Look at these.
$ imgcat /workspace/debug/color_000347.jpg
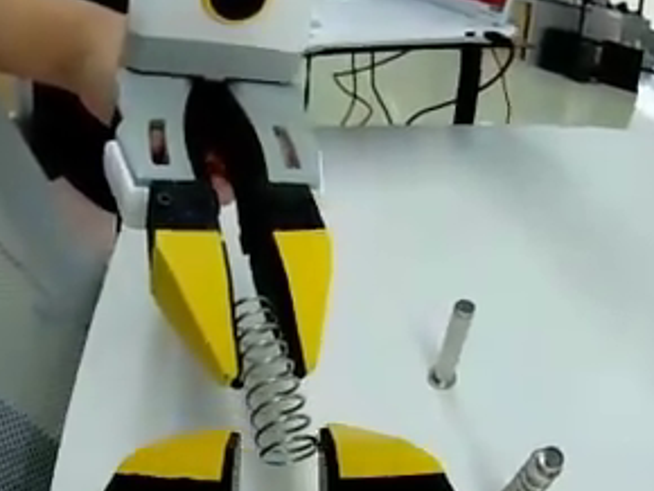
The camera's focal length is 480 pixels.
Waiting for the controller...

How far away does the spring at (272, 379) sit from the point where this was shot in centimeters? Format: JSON {"answer_cm": 12.9}
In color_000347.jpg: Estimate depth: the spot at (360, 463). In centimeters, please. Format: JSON {"answer_cm": 9.1}
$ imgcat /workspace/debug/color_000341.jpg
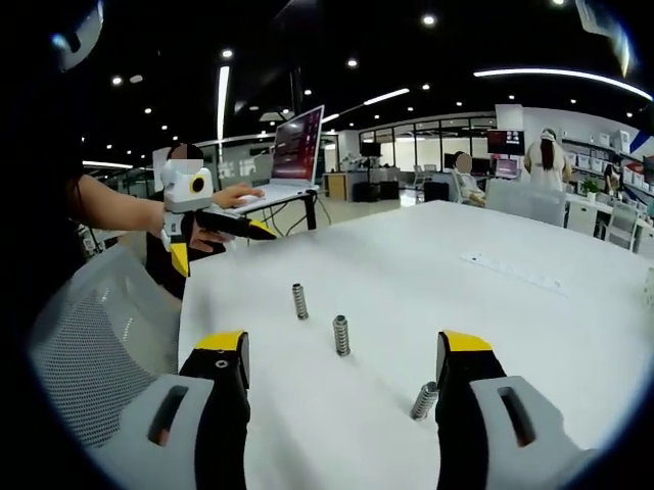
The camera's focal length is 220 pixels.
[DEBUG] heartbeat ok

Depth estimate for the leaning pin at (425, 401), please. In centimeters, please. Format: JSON {"answer_cm": 12.5}
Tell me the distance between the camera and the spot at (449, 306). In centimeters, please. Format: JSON {"answer_cm": 29.2}
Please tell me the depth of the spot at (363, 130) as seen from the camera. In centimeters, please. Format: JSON {"answer_cm": 557.8}
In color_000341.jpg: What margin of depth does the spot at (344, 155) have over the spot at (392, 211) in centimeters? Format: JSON {"answer_cm": 480.1}
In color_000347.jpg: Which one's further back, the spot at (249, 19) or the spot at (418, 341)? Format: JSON {"answer": "spot at (418, 341)"}
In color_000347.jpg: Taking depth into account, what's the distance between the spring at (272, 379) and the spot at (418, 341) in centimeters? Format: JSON {"answer_cm": 18.3}
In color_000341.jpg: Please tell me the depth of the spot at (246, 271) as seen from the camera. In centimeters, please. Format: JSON {"answer_cm": 47.8}
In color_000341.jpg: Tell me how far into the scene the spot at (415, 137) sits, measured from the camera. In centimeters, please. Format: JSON {"answer_cm": 538.0}
